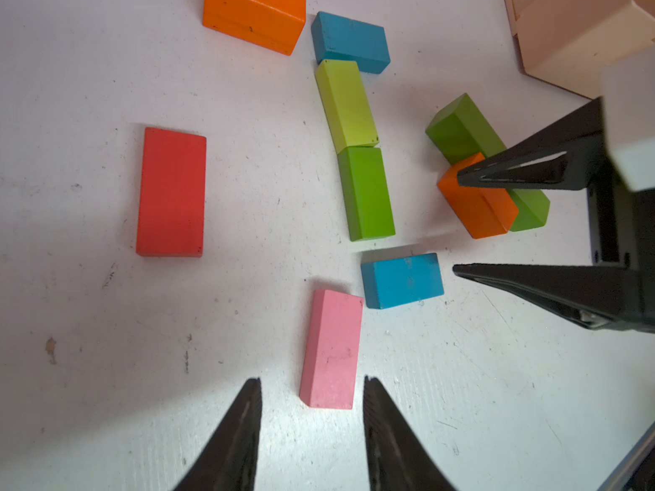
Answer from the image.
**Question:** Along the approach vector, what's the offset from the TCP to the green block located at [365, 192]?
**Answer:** 12.1 centimeters from the fingertips.

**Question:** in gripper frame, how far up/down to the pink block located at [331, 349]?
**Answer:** Move 4.1 centimeters down.

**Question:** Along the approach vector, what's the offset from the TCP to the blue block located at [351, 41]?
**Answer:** 18.5 centimeters from the fingertips.

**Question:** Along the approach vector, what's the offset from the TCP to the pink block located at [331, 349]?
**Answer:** 5.5 centimeters from the fingertips.

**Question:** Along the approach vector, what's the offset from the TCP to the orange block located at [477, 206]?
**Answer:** 15.1 centimeters from the fingertips.

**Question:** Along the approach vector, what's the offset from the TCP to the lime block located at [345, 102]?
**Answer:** 15.3 centimeters from the fingertips.

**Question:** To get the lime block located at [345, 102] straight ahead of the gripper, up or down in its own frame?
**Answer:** It's up in the gripper's frame.

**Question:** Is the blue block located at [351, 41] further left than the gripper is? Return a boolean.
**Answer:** false

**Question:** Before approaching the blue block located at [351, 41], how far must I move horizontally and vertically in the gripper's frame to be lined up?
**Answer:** It's 3.0 centimeters right and 11.3 centimeters up in the gripper's frame.

